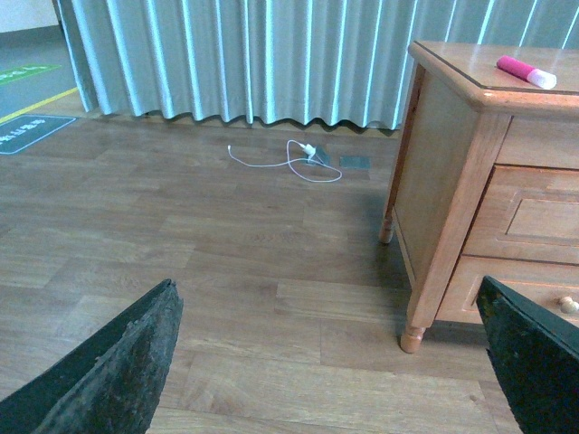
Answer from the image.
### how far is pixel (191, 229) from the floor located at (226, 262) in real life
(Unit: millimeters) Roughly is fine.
176 millimetres

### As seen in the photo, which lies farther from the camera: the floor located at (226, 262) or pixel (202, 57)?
pixel (202, 57)

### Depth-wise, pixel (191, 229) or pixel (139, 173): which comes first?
pixel (191, 229)

